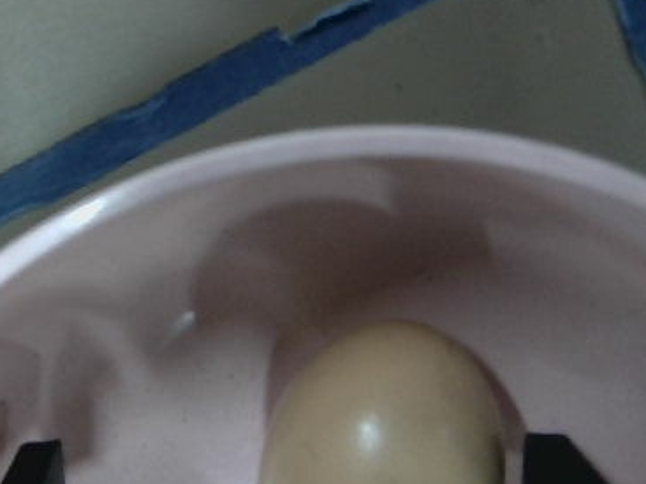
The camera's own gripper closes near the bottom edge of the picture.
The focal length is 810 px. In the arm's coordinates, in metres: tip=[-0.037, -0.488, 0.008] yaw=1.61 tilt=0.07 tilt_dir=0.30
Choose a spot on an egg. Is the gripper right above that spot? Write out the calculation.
Egg: at (382, 469)
Where the gripper would land: (287, 465)
Gap right in the image ≈ 0.014 m
Gap up in the image ≈ 0.012 m
Image right, in the arm's axes = (cos(yaw), sin(yaw)) = (cos(1.61), sin(1.61)) = (-0.039, 0.999)
Image up, in the arm's axes = (-sin(yaw), cos(yaw)) = (-0.999, -0.039)
Move = gap right × image right + gap up × image up = 0.014 × (-0.039, 0.999) + 0.012 × (-0.999, -0.039) = (-0.013, 0.014) m
New position = tip + move = (-0.037, -0.488) + (-0.013, 0.014) = (-0.050, -0.474) m
Distance to move = √((-0.013)² + 0.014²) = 0.019 m
Lined up (within 0.02 m)? 0.019 < 0.02, so yes
